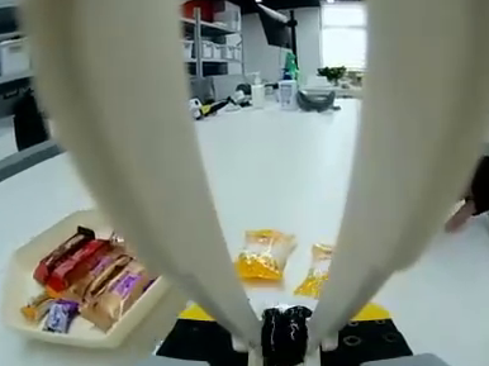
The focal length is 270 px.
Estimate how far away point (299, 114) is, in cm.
106.1
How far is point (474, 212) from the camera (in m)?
0.244
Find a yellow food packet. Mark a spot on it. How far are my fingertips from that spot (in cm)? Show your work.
Where the fingertips would meet: at (278, 279), depth ≈ 12.4 cm
Yellow food packet: at (261, 260), depth ≈ 21.4 cm
Forward = object depth − fingertip depth = 21.4 − 12.4 = 9.0 cm
Right of the fingertips ≈ -1.5 cm
Down from the fingertips ≈ 1.9 cm
Straight-line distance = √(forward² + right² + down²) = √(9.0² + (-1.5)² + 1.9²) = 9.3 cm
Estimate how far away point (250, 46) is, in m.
4.302
